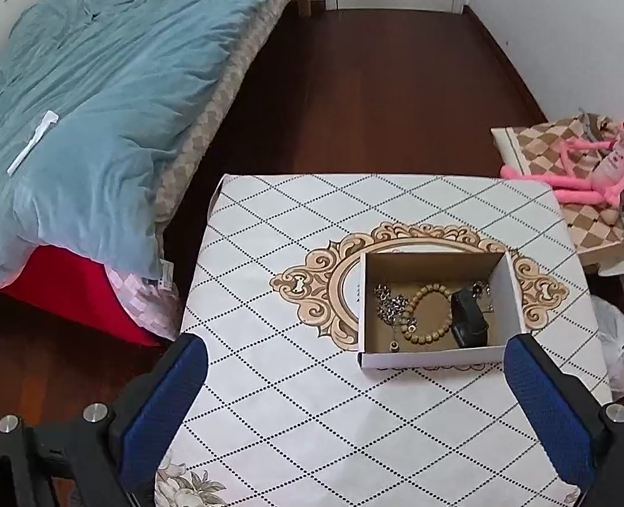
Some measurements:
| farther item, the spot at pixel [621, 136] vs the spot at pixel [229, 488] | The spot at pixel [621, 136] |
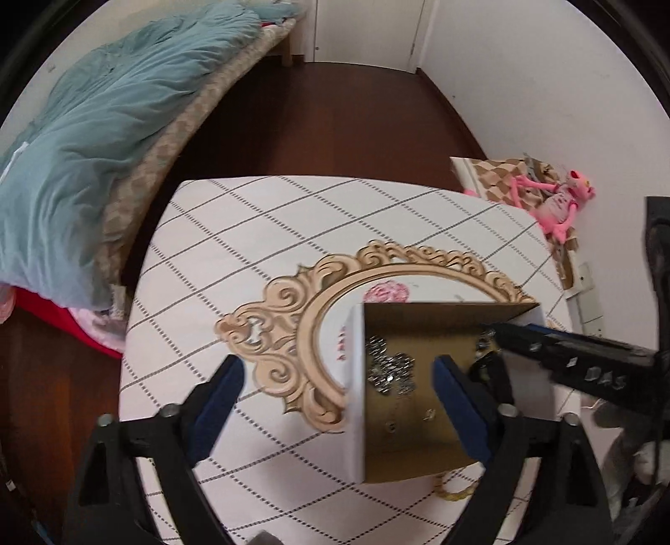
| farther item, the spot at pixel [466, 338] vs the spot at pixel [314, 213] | The spot at pixel [314, 213] |
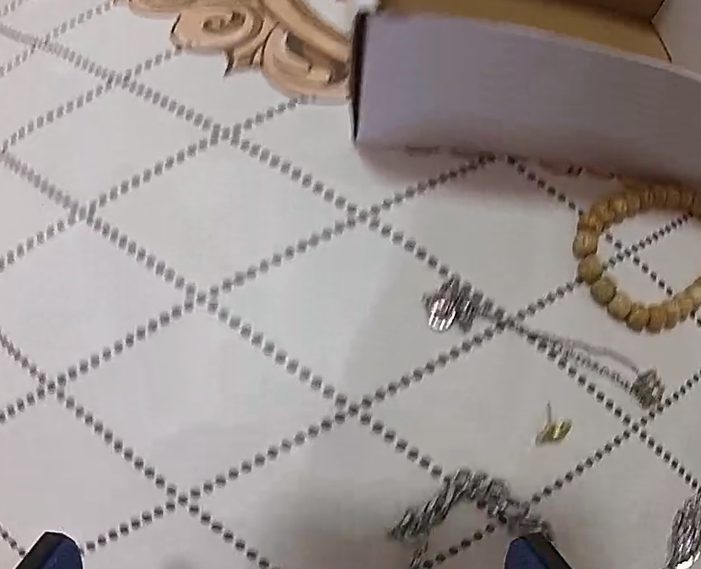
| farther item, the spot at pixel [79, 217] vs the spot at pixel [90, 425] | The spot at pixel [79, 217] |
